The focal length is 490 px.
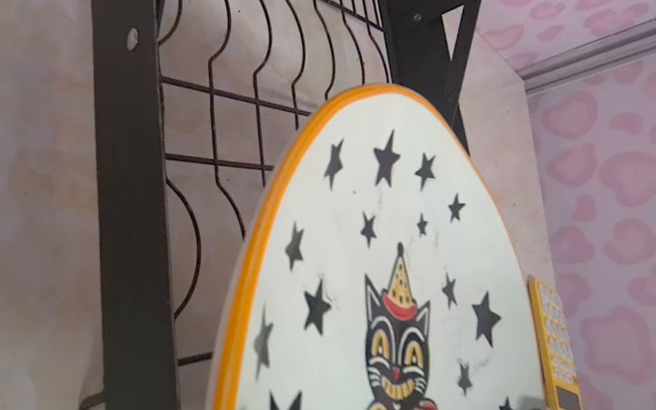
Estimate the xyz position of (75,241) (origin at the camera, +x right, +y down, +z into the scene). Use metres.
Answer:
(-0.115, 0.016, 0.204)

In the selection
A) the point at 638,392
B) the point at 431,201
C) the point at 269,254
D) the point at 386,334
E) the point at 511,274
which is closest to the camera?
the point at 269,254

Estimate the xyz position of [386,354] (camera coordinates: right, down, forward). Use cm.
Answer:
(1.7, 4.6, 17.1)

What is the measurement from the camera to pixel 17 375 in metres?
0.176

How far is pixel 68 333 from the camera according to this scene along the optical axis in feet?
0.640

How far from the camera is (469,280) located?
219 mm

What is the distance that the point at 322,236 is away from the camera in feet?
0.466

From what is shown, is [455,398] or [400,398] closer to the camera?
[400,398]

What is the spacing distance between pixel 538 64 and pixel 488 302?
2.319 feet

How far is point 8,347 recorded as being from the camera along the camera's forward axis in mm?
174

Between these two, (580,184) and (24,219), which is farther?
(580,184)

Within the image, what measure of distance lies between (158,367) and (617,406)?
2.395 feet

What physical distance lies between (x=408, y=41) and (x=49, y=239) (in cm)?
32.6

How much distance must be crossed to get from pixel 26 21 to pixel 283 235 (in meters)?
0.172

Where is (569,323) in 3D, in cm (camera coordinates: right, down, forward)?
(32.3, 15.2, 78.1)

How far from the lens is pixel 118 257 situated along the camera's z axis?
17.6 centimetres

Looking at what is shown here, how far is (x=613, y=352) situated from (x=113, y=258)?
0.738 metres

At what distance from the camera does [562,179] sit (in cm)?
82.4

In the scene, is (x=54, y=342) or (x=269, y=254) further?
(x=54, y=342)

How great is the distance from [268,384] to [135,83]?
0.390 feet

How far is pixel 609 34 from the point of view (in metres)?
0.794

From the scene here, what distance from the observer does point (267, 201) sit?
4.72 inches

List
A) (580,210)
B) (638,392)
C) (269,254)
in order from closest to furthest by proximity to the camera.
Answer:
(269,254)
(638,392)
(580,210)
